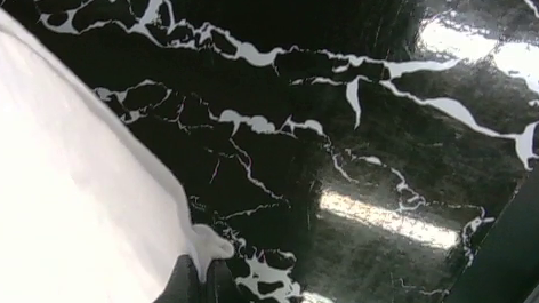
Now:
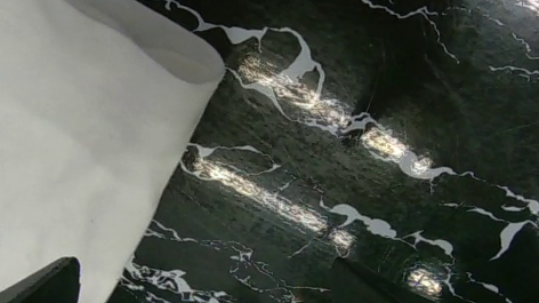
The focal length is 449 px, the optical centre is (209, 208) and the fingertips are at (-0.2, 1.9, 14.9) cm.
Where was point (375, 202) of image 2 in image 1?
[245, 100]
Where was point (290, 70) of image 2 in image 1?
[150, 8]
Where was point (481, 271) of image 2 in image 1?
[356, 144]
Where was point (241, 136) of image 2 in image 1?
[139, 74]
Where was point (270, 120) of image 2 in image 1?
[152, 53]
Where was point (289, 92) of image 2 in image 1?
[155, 25]
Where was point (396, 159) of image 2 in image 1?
[242, 54]
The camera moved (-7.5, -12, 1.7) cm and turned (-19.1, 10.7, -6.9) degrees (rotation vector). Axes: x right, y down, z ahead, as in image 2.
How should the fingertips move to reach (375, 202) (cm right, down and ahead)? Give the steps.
Match in image 1: (245, 100)
Lens distortion: small
With the camera's turn undone = (245, 100) rotated by (19.1, -10.7, 6.9) degrees = (184, -78)
Shift in y = -78 - 202 = -280 px
Pixels from centre = -78 - 208 = -286 px
Depth = (focal length × move down - pixels from centre × move ahead) / shift = (449 × (-12) - (-286) × 1.7) / (-280) = (-5388 - (-486.2)) / (-280) = -4901.8 / (-280) = 17.5 cm
Right of the camera = (x - centre x) × depth / focal length = (375 - 209) × 17.5 / 449 = 6.5 cm
Down from the camera = (y - centre y) × depth / focal length = (202 - 208) × 17.5 / 449 = -0.2 cm
From the fingertips = (right, down, depth) - fingertips = (6.5, -0.2, 17.5) - (-0.2, 1.9, 14.9) = (6.7, -2.1, 2.6) cm
Would the fingertips close on that exact spot? no
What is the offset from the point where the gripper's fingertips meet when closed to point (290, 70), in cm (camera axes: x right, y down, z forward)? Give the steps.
Match in image 1: (150, 8)
Lens distortion: small
With the camera's turn undone = (150, 8) rotated by (19.1, -10.7, 6.9) degrees = (77, -243)
Shift in y = -243 - 70 = -313 px
Pixels from centre = -243 - 208 = -451 px
Depth = (focal length × move down - pixels from centre × move ahead) / shift = (449 × (-12) - (-451) × 1.7) / (-313) = (-5388 - (-766.7)) / (-313) = -4621.3 / (-313) = 14.8 cm
Right of the camera = (x - centre x) × depth / focal length = (290 - 209) × 14.8 / 449 = 2.7 cm
Down from the camera = (y - centre y) × depth / focal length = (70 - 208) × 14.8 / 449 = -4.5 cm
From the fingertips = (right, down, depth) - fingertips = (2.7, -4.5, 14.8) - (-0.2, 1.9, 14.9) = (2.9, -6.4, -0.1) cm
Would the fingertips close on that exact spot? no
